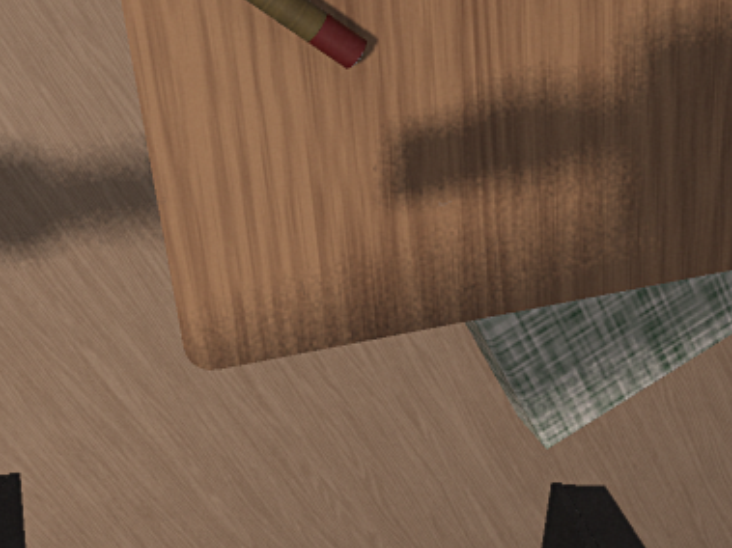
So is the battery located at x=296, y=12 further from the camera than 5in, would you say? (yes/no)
Yes
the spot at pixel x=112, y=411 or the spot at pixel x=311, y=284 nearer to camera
spot at pixel x=311, y=284
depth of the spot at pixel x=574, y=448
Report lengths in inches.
47.3
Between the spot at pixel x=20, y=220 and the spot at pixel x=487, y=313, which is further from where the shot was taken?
spot at pixel x=20, y=220
